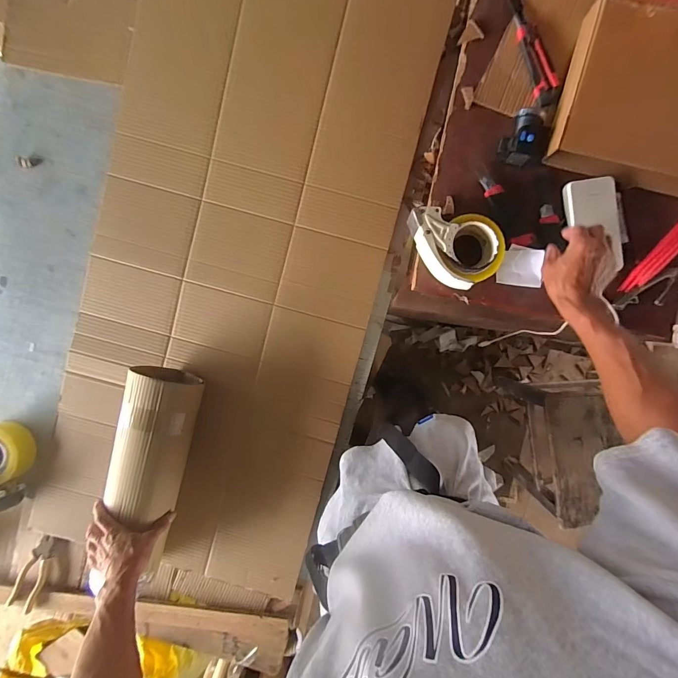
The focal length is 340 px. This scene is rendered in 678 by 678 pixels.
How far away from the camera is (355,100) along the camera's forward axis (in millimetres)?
679

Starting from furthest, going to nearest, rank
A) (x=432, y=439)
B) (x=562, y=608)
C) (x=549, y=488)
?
(x=549, y=488) > (x=432, y=439) > (x=562, y=608)

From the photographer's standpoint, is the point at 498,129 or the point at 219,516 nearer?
the point at 498,129

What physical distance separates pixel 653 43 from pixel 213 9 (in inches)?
30.62

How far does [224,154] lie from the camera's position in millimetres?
692

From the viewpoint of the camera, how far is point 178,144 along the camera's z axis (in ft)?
2.255

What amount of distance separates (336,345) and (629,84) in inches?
27.12

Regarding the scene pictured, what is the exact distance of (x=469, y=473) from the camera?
0.470 metres

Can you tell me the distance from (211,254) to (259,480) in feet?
1.592

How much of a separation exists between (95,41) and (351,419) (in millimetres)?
938

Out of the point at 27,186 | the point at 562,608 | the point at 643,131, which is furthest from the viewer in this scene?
the point at 27,186

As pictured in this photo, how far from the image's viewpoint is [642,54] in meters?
0.564

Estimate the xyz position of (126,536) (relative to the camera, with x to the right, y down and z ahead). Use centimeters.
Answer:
(-36.8, 34.2, 58.9)

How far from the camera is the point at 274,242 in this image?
698 millimetres

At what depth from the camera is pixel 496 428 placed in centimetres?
139.7

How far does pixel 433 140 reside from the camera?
2.196 ft

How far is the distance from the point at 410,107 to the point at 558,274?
0.440 m

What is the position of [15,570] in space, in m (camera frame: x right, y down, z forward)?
(-0.719, 0.515, 0.758)

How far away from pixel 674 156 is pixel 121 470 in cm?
111.9

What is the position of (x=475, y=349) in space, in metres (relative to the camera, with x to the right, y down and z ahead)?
(0.558, 0.045, 1.381)

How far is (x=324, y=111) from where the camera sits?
2.213 ft

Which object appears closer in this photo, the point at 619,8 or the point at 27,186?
the point at 619,8

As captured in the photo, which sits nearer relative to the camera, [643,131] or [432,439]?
[432,439]
